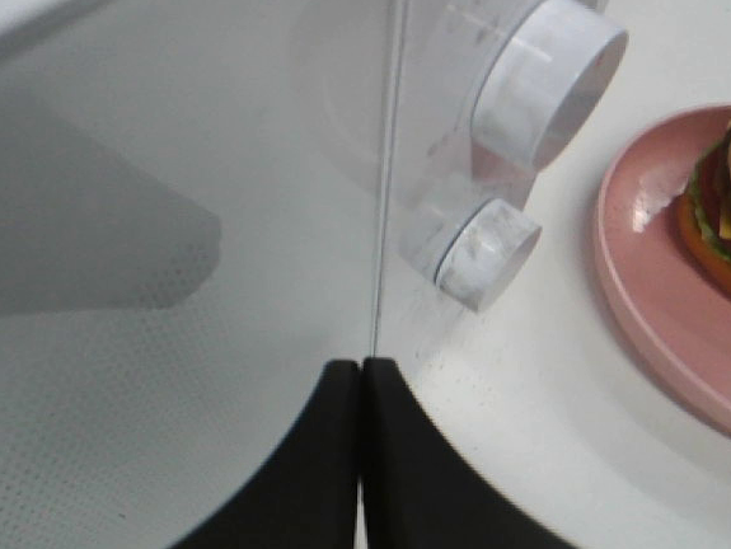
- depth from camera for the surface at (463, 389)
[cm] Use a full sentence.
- The surface at (463, 389) lies at roughly 31.1 centimeters from the camera.
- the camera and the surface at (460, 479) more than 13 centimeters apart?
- Nope
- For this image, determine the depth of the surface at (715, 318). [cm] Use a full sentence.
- In this image, the depth of the surface at (715, 318) is roughly 33.2 centimeters.
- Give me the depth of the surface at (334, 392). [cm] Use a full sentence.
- The surface at (334, 392) sits 10.2 centimeters from the camera.
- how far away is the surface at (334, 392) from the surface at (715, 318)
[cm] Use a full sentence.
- The distance separating the surface at (715, 318) and the surface at (334, 392) is roughly 29.6 centimeters.
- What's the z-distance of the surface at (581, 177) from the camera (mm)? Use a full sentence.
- From the viewpoint of this photo, the surface at (581, 177) is 384 millimeters away.
